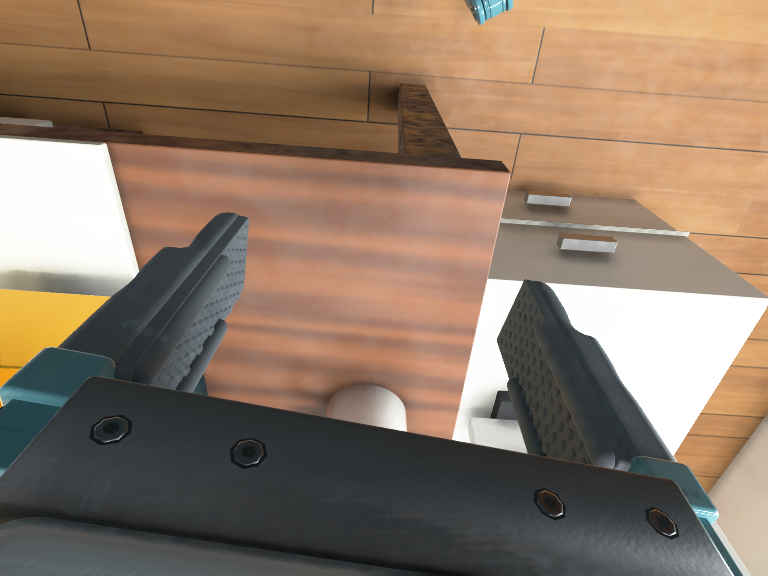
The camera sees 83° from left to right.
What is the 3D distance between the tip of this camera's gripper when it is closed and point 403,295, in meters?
0.241

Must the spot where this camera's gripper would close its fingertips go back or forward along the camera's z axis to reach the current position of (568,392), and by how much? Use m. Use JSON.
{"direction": "back", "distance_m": 0.048}

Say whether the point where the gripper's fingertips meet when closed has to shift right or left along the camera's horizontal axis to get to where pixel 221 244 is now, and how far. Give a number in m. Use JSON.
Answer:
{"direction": "left", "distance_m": 0.045}

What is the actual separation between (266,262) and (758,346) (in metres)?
1.617

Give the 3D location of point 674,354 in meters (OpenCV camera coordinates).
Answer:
(0.519, 0.119, 0.774)

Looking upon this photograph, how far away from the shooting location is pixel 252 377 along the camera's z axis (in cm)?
45.0

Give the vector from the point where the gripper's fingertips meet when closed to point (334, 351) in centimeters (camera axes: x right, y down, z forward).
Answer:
(-4.9, 6.5, 27.6)

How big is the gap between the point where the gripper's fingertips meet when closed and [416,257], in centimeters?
22.3

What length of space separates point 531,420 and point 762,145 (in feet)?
4.342

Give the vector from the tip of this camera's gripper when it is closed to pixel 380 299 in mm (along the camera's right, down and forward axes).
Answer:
(-3, 12, 243)

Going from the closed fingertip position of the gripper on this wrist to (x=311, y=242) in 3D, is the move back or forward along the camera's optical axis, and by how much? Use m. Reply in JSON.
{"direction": "forward", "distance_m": 0.215}

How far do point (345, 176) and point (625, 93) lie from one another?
0.948 m

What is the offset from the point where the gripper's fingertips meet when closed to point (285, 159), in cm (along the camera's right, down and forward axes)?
(-7.5, -9.7, 18.0)

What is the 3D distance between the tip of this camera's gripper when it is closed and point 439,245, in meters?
0.222

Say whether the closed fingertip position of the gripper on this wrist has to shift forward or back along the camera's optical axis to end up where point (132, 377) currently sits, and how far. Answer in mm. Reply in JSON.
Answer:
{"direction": "back", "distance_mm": 75}

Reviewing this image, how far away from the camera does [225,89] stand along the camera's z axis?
1010mm

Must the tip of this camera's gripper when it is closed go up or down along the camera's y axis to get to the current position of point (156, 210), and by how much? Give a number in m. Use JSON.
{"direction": "up", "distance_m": 0.062}

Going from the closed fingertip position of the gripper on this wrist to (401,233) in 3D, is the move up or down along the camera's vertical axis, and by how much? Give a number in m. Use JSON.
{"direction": "up", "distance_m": 0.044}

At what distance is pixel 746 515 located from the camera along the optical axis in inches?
61.24

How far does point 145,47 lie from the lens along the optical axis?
969 millimetres
